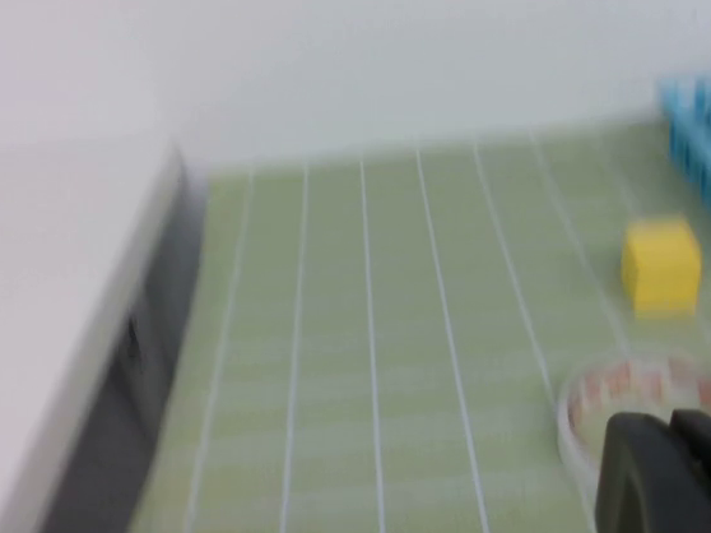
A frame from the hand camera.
How far does the yellow cube at 659,264 sit from the spot at 649,399?

~0.087 m

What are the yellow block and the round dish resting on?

a green striped surface

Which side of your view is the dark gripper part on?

the right side

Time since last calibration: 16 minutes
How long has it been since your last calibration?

16 minutes

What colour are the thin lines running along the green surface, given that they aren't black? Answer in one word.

White

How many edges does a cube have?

A cube has twelve edges.

